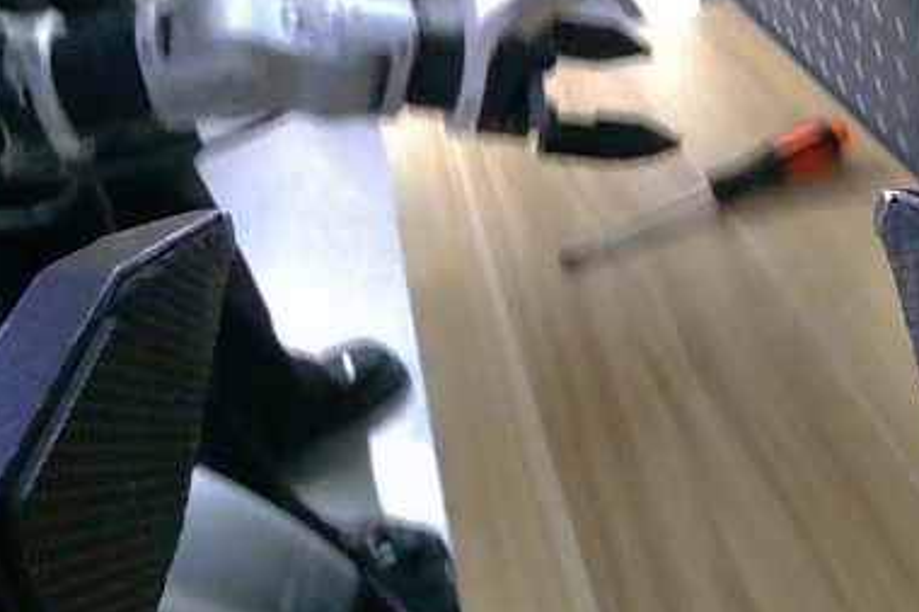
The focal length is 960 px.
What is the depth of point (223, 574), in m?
0.480
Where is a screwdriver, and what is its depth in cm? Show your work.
Pixel: (808, 148)
Opposite edges: (565, 249), (848, 136)
Span in pixels = √((848 - 565)² + (249 - 136)²) = 305 px
Actual span ≈ 17.6 cm
Depth = focal length × actual span / span in pixels = 960 × 17.6 / 305 = 55.4 cm
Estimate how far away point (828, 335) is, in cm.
45.2
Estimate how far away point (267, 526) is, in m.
0.523
